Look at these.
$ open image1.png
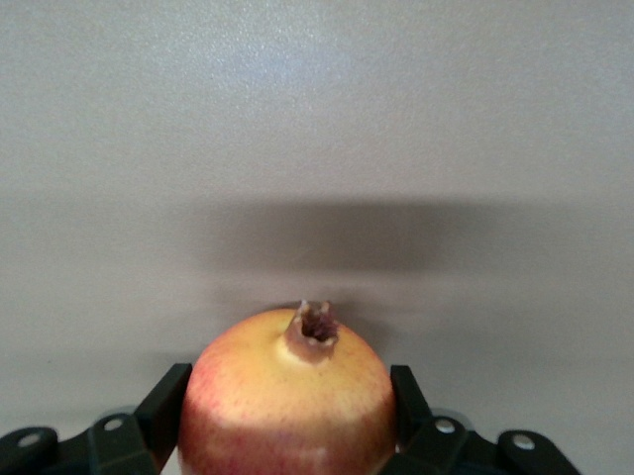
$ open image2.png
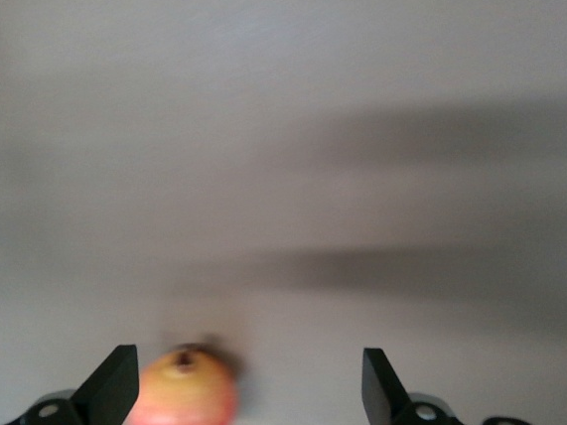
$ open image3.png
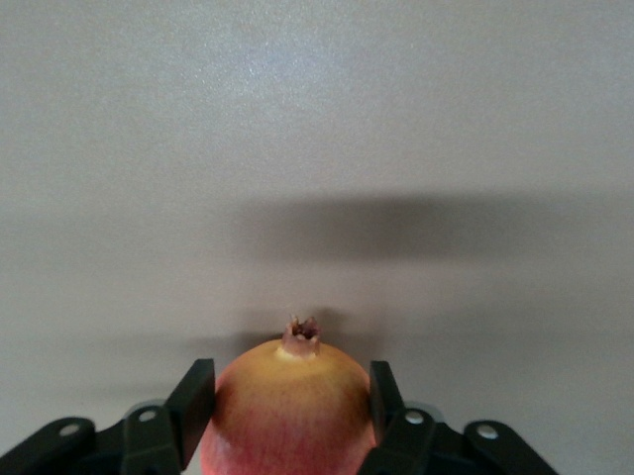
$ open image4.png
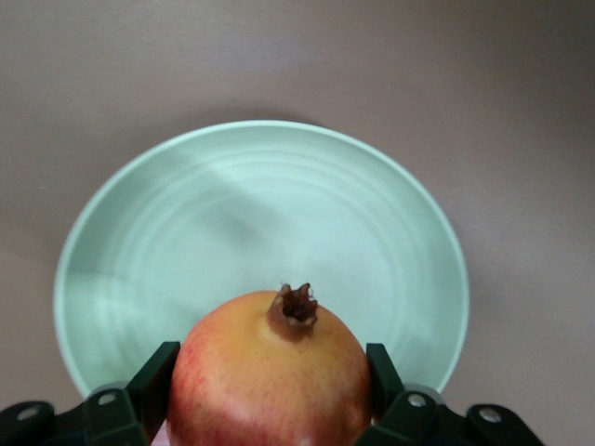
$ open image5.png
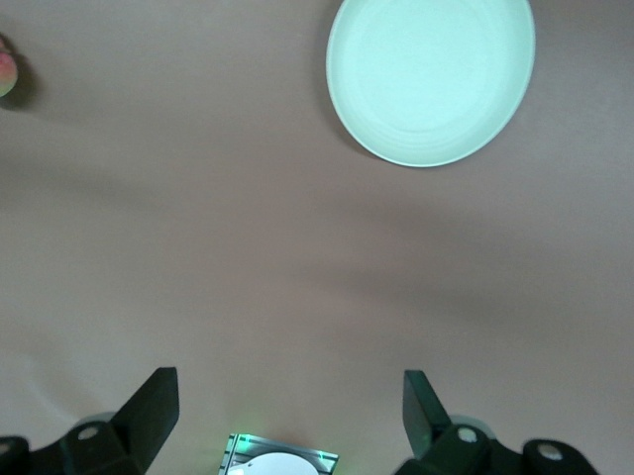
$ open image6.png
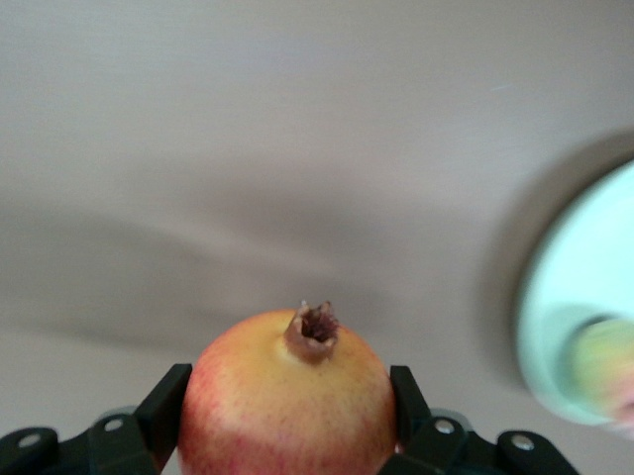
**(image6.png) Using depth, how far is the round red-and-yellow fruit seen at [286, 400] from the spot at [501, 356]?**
Somewhere around 24.5 cm.

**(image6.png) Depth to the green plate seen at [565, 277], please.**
Maybe 27.8 cm.

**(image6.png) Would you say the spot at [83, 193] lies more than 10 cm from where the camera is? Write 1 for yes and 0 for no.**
1

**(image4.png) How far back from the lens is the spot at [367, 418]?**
Approximately 11.9 cm.

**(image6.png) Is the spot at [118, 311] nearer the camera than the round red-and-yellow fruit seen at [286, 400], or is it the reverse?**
That would be the round red-and-yellow fruit seen at [286, 400].

